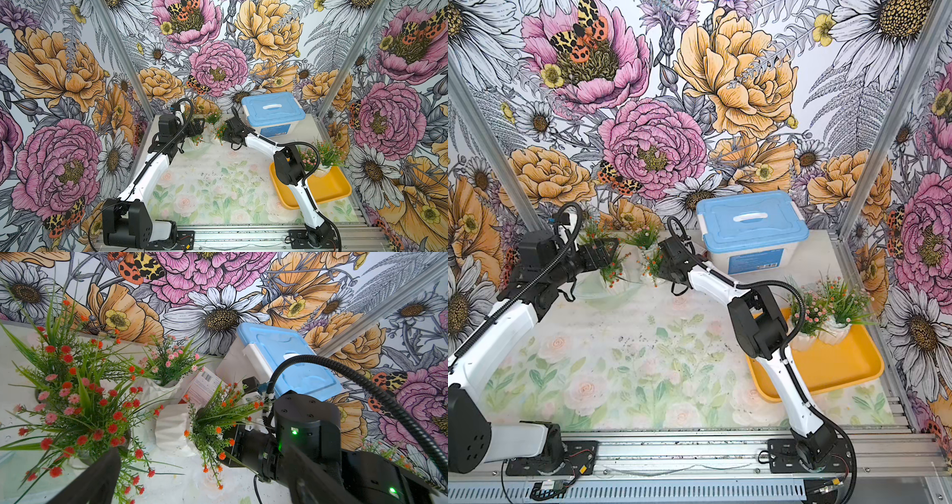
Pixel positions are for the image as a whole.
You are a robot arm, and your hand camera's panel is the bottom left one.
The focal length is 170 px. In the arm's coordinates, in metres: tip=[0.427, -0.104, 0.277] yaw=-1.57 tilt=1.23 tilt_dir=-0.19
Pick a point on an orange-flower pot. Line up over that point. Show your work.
Orange-flower pot: pixel (172, 427)
Going straight down, the gripper lands at: (128, 498)
Gap right in the picture: about 0.039 m
Gap up in the picture: about 0.093 m
Picture right, in the arm's axes = (cos(yaw), sin(yaw)) = (cos(-1.57), sin(-1.57)) = (0.001, -1.000)
Picture up, in the arm's axes = (-sin(yaw), cos(yaw)) = (1.000, 0.001)
Move = gap right * picture right + gap up * picture up = 0.039 * (0.001, -1.000) + 0.093 * (1.000, 0.001) = (0.093, -0.039) m
New position = tip + move = (0.427, -0.104) + (0.093, -0.039) = (0.520, -0.143) m
Length of the move = sqrt(0.093^2 + (-0.039)^2) = 0.101 m
Lined up already (within 0.02 m)? 0.101 >= 0.02, so no
